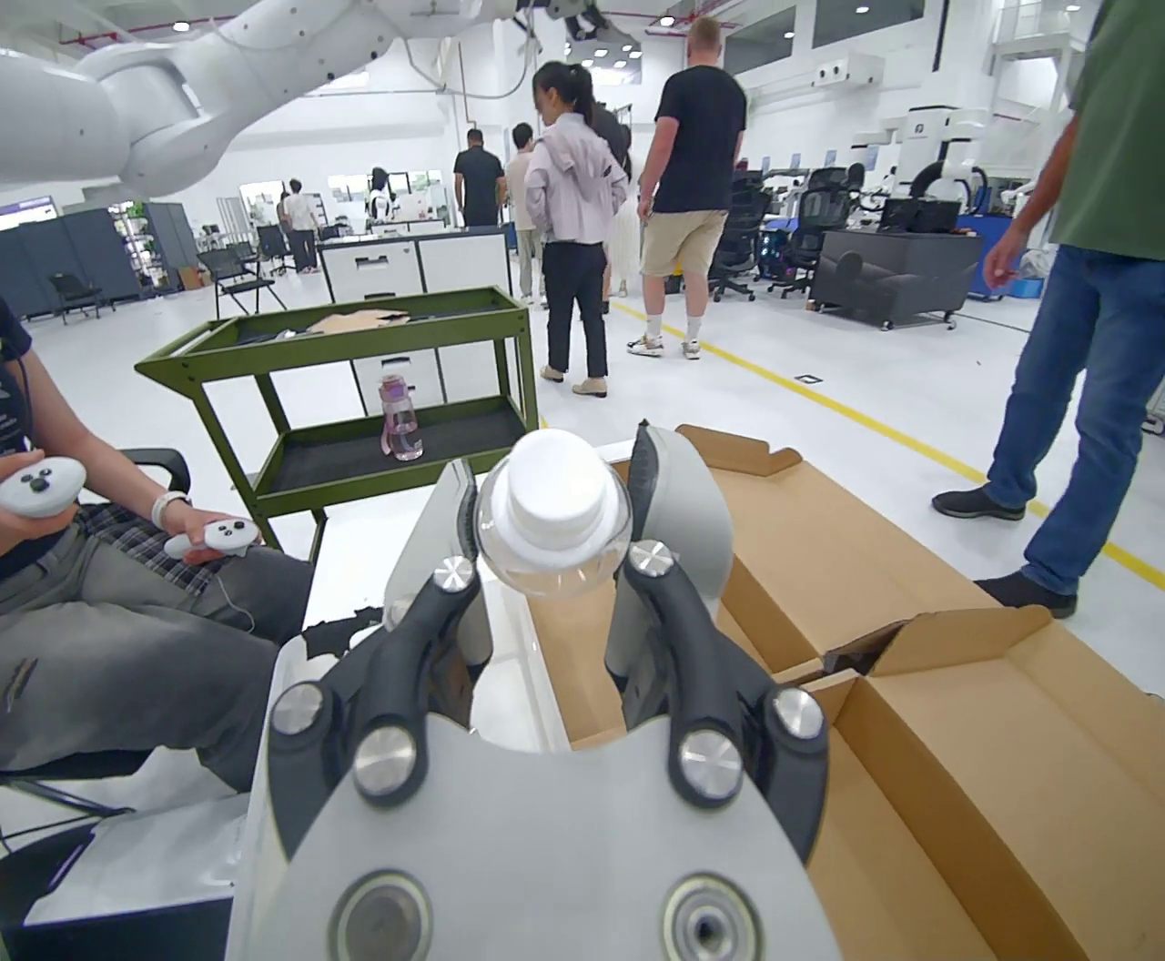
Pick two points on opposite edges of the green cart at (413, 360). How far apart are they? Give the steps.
Physical size ~ 66.7 cm
Edges: (222, 460), (521, 305)
Size in the image = sqrt((521 - 222)**2 + (460 - 305)**2) = 337 px
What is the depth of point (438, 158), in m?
5.77
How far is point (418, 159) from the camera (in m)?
5.72
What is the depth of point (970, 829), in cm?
23.0
